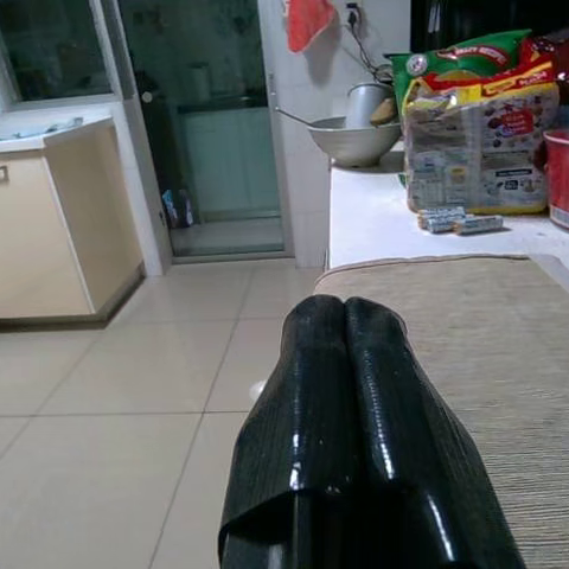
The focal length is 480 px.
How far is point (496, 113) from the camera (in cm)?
46.6
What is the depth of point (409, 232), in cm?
48.4
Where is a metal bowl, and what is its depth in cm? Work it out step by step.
Location: (352, 147)
Edge pixels: (313, 137), (392, 147)
Span in the image = √((392 - 313)² + (147 - 137)²) = 80 px
Physical span ≈ 12.3 cm
Depth = focal length · physical span / span in the image = 480 · 12.3 / 80 = 73.8 cm
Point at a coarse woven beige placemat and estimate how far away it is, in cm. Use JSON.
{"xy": [566, 411], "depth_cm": 23.4}
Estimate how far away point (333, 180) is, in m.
0.703
